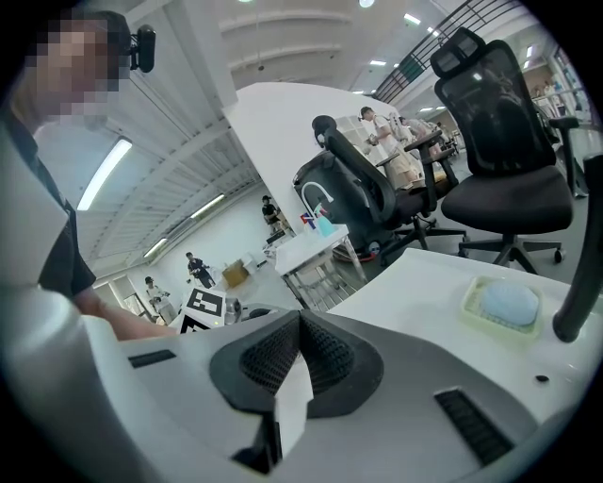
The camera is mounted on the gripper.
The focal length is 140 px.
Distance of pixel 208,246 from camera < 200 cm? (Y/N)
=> N
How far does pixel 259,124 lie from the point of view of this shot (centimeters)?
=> 147 cm
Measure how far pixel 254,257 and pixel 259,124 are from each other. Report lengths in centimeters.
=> 338 cm
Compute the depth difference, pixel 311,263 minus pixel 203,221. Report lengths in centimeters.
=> -299 cm
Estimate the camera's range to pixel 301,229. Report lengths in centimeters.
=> 173 cm
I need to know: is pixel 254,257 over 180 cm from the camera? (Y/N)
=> Y
